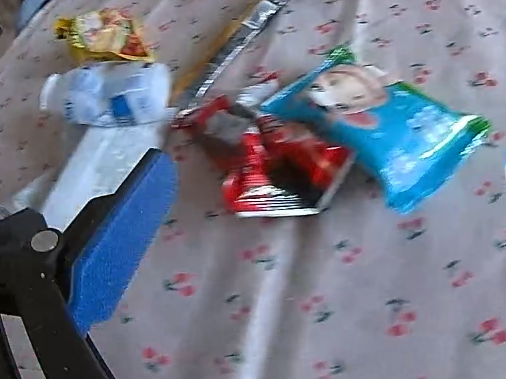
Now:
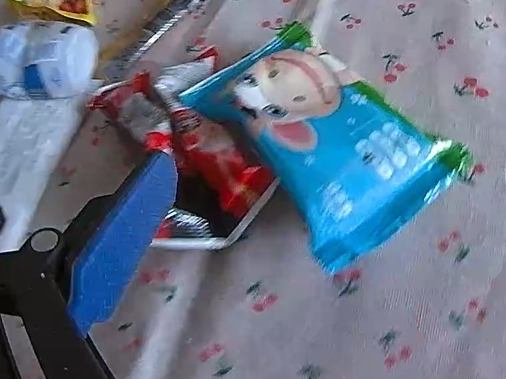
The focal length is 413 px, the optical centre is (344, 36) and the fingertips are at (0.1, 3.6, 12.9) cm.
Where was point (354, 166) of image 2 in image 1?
[409, 135]
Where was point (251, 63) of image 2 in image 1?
[312, 78]
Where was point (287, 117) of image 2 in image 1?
[352, 109]
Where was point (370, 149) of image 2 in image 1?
[418, 123]
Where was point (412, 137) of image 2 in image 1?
[447, 114]
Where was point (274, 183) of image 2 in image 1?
[352, 156]
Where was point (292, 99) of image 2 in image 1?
[352, 98]
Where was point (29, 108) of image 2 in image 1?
[116, 134]
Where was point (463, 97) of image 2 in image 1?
[478, 87]
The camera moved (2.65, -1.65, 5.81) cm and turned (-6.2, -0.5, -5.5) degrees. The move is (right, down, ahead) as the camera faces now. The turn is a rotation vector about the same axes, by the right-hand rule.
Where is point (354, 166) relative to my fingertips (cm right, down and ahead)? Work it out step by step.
Match in image 1: (409, 135)
Lens distortion: small
With the camera's turn undone = (409, 135) rotated by (6.2, 0.5, 5.5) degrees = (404, 95)
Parallax in y = 95 − 166 = -71 px
Pixels from centre = 95 − 36 = 59 px
Depth = (focal length × move down − pixels from centre × move ahead) / parallax = (413 × (-1.65) − 59 × 5.81) / (-71) = (-681.45 − 342.79) / (-71) = -1024.24 / (-71) = 14.4 cm
Right of the camera ≈ 0.3 cm
Down from the camera ≈ 4.7 cm
From the fingertips = (right, down, depth) − fingertips = (0.3, 4.7, 14.4) − (0.1, 3.6, 12.9) = (0.2, 1.1, 1.5) cm
Between the fingers? maybe
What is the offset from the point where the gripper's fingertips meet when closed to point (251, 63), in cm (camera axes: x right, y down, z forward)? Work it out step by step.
Match in image 1: (312, 78)
Lens distortion: small
With the camera's turn undone = (312, 78) rotated by (6.2, 0.5, 5.5) degrees = (314, 30)
Parallax in x = 314 − 251 = 63 px
Pixels from centre = 314 − 344 = -30 px
Depth = (focal length × move right − pixels from centre × move ahead) / parallax = (413 × 2.65 − (-30) × 5.81) / 63 = (1094.45 − (-174.3)) / 63 = 1268.75 / 63 = 20.1 cm
Right of the camera = (x − centre x) × depth / focal length = (251 − 344) × 20.1 / 413 = -4.5 cm
Down from the camera = (y − centre y) × depth / focal length = (63 − 36) × 20.1 / 413 = 1.3 cm
From the fingertips = (right, down, depth) − fingertips = (-4.5, 1.3, 20.1) − (0.1, 3.6, 12.9) = (-4.6, -2.3, 7.2) cm
Between the fingers? no
